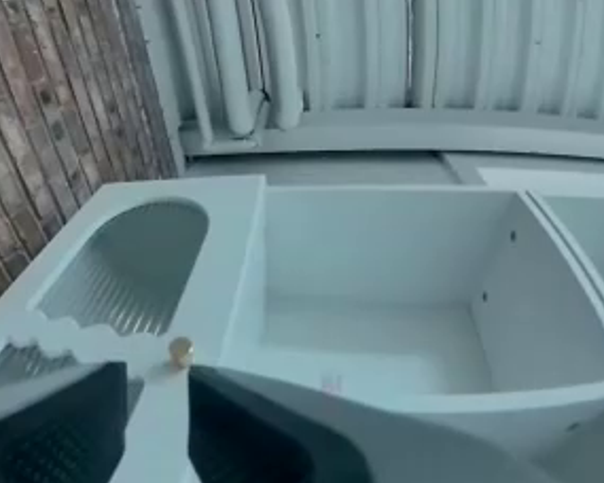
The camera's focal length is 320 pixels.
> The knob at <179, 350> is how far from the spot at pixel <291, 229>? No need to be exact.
My estimate is 33 centimetres.
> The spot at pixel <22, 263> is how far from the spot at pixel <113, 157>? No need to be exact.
My estimate is 39 centimetres.
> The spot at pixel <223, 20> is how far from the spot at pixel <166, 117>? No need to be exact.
My estimate is 40 centimetres.
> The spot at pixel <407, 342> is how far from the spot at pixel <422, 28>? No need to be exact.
My estimate is 120 centimetres.
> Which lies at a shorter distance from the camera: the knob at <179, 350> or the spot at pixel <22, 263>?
The knob at <179, 350>, by the look of it.
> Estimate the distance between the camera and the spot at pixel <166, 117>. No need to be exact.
Around 101 centimetres.
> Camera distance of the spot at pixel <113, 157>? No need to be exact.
About 70 centimetres from the camera.
